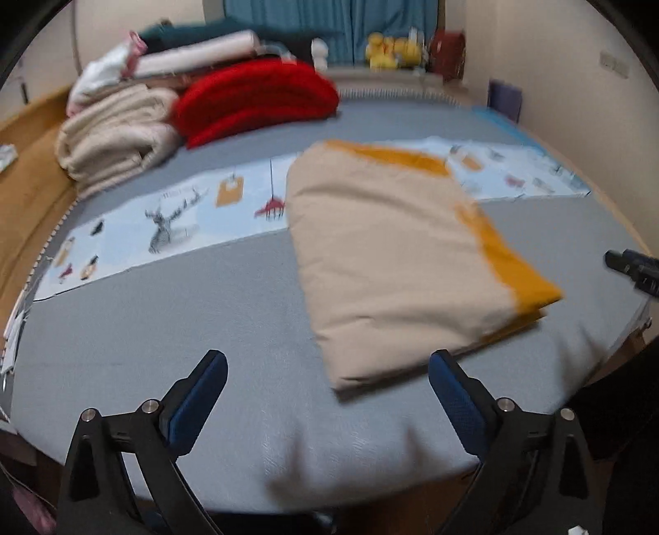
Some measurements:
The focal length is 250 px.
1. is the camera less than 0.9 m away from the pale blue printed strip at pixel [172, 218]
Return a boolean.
True
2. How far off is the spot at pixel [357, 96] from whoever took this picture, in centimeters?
110.2 cm.
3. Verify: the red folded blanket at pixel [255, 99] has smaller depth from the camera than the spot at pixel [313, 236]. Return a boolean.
False
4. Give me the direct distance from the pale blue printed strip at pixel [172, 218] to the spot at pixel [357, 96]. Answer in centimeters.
118.3 cm.
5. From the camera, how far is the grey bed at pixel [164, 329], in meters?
0.288 m.
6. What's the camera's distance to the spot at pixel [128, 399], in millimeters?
222 mm.
